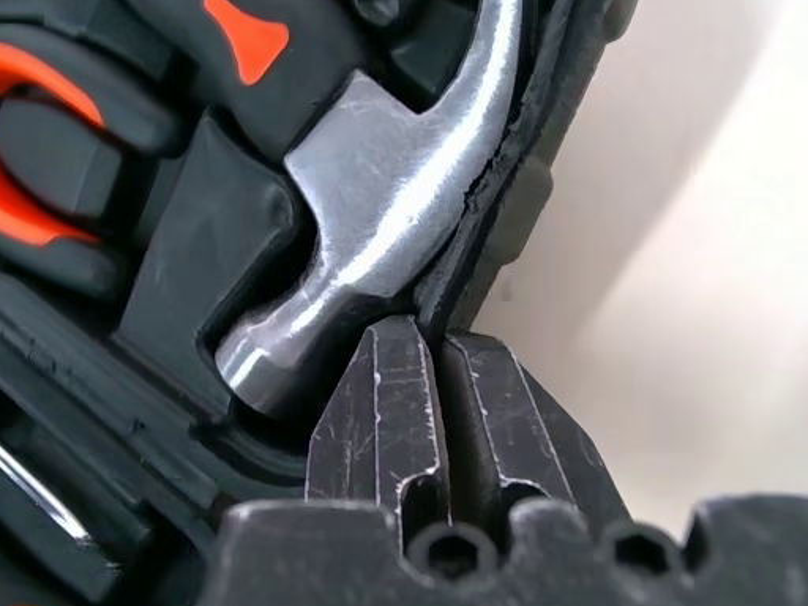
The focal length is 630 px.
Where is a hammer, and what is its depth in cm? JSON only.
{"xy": [382, 172], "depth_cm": 8.7}
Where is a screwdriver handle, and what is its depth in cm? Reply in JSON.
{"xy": [276, 49], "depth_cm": 10.6}
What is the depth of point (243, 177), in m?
0.112
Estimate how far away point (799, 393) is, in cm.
11.7
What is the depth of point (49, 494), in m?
0.104
